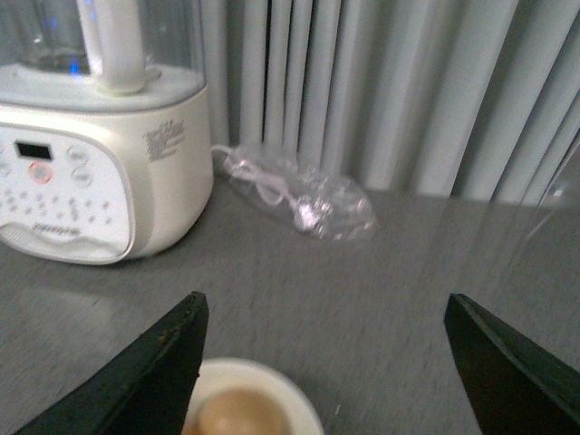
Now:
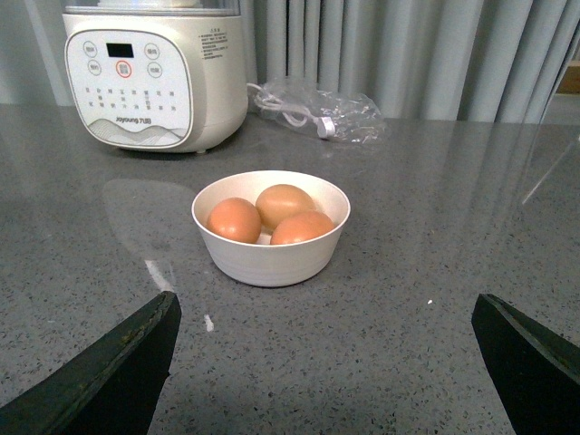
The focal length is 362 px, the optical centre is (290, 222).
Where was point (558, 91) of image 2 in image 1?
[563, 173]
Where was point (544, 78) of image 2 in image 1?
[547, 160]
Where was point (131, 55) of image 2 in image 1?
[51, 158]
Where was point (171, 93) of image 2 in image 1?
[106, 205]
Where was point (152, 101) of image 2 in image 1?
[80, 211]
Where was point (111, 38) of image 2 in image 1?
[22, 136]
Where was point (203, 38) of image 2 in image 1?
[149, 137]
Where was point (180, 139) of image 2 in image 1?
[119, 253]
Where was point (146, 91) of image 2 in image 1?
[72, 200]
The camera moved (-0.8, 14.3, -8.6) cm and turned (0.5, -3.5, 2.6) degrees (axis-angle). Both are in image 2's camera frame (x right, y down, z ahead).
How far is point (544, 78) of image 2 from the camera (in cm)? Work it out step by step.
Same point in image 1: (547, 160)
Lens distortion: small
With the camera's turn undone = (547, 160) rotated by (-0.5, 3.5, -2.6) degrees = (578, 148)
Parallax in y = 148 - 78 = 70 px
Pixels from centre = 148 - 222 = -74 px
Depth = (focal length · move down - pixels from centre · move ahead) / parallax = (362 · 14.3 - (-74) · (-8.6)) / 70 = (5176.6 - 636.4) / 70 = 4540.2 / 70 = 64.9 cm
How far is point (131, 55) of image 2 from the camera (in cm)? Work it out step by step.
Same point in image 1: (51, 158)
Lens distortion: small
With the camera's turn undone = (51, 158) rotated by (-0.5, 3.5, -2.6) degrees = (79, 174)
Parallax in y = 174 - 55 = 119 px
Pixels from centre = 174 - 222 = -48 px
Depth = (focal length · move down - pixels from centre · move ahead) / parallax = (362 · 14.3 - (-48) · (-8.6)) / 119 = (5176.6 - 412.8) / 119 = 4763.8 / 119 = 40.0 cm
